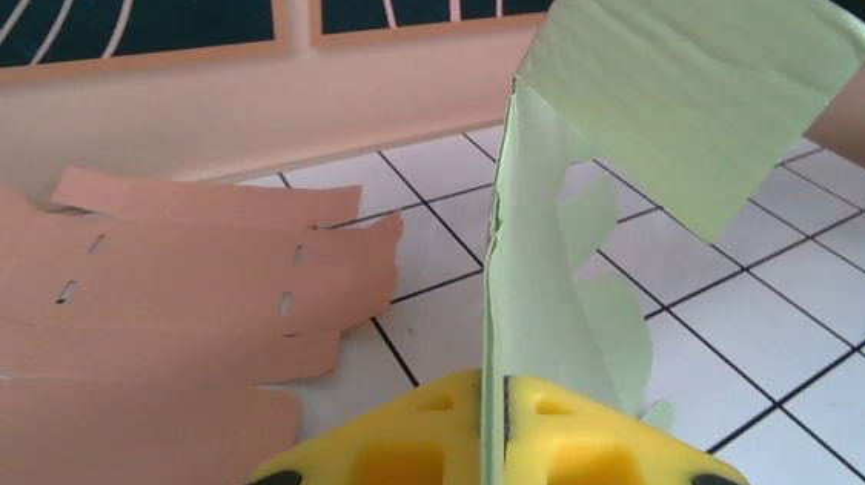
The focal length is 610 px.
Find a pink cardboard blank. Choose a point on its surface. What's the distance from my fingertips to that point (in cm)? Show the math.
Where the fingertips would meet: pixel (497, 405), depth ≈ 9.4 cm
Pink cardboard blank: pixel (142, 200), depth ≈ 47.3 cm
Ahead = object depth - fingertip depth = 47.3 - 9.4 = 37.9 cm
Right of the fingertips ≈ -27.3 cm
Down from the fingertips ≈ -2.2 cm
Distance = √(ahead² + right² + down²) = √(37.9² + (-27.3)² + (-2.2)²) = 46.8 cm
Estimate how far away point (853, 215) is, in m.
0.61
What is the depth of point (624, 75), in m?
0.10
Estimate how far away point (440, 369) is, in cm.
39.3
